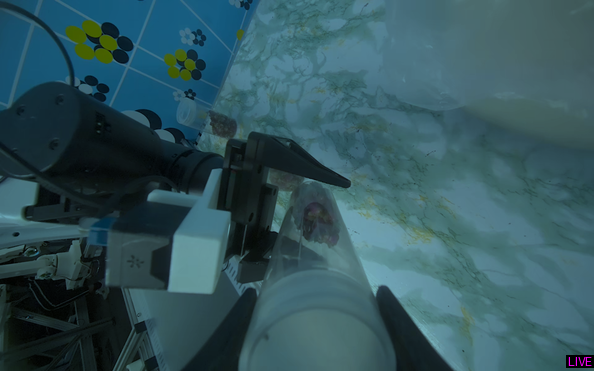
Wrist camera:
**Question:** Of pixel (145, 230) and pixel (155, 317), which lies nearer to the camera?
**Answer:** Pixel (145, 230)

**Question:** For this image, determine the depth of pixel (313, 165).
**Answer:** 17.8 centimeters

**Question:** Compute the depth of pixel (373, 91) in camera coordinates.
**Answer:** 35.2 centimeters

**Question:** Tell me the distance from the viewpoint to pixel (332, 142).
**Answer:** 37.9 centimeters

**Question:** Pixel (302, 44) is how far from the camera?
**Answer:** 44.4 centimeters

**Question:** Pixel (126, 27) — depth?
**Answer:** 45.4 centimeters

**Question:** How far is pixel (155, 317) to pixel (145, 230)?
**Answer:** 71.3 centimeters

